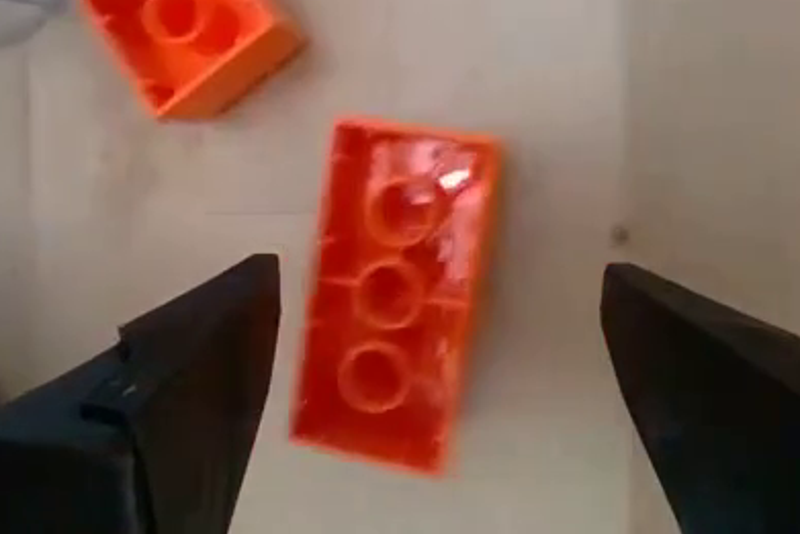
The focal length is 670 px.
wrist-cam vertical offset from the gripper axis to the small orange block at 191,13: 4.1 centimetres up
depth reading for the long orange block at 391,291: 13.0 centimetres
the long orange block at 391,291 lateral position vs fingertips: 1.0 centimetres to the left
